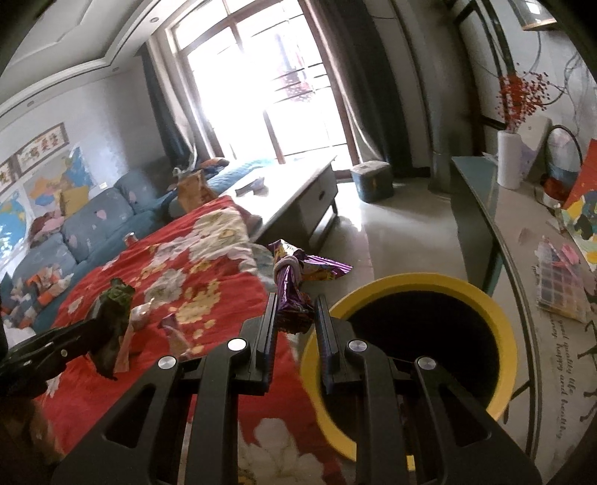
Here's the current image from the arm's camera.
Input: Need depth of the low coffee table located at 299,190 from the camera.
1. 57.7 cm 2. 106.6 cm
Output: 2.
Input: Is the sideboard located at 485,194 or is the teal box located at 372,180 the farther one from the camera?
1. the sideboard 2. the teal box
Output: 2.
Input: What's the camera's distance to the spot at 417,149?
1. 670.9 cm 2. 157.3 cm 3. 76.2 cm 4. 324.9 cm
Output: 2.
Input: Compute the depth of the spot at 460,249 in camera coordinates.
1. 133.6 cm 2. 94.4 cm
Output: 2.
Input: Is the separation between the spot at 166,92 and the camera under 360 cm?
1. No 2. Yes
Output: 2.
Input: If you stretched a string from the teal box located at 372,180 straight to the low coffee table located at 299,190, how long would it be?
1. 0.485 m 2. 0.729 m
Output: 2.
